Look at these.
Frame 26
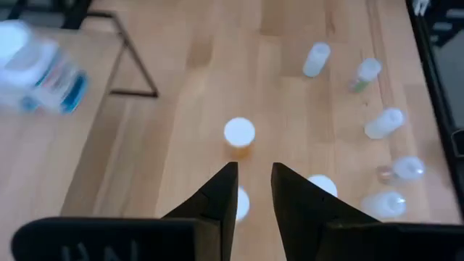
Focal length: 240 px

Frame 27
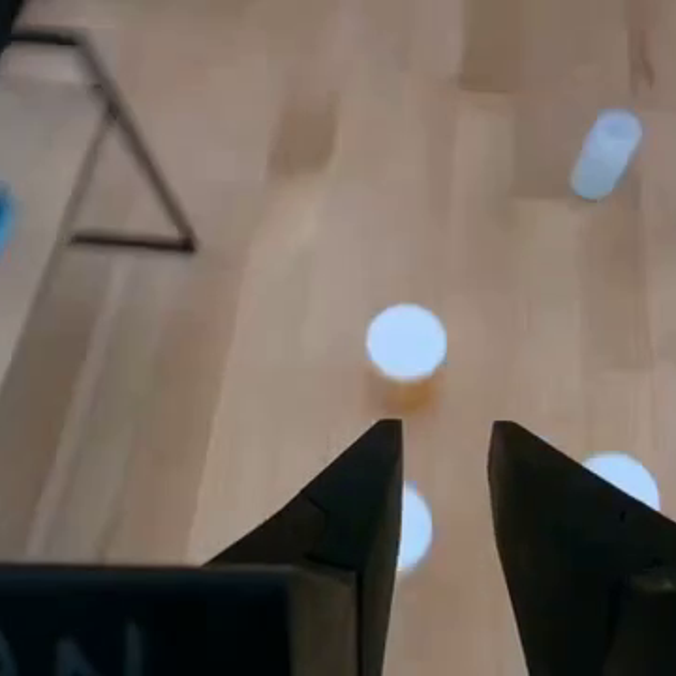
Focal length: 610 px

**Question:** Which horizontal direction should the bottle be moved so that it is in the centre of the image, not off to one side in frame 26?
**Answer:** Left.

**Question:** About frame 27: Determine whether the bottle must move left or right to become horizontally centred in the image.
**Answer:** Left.

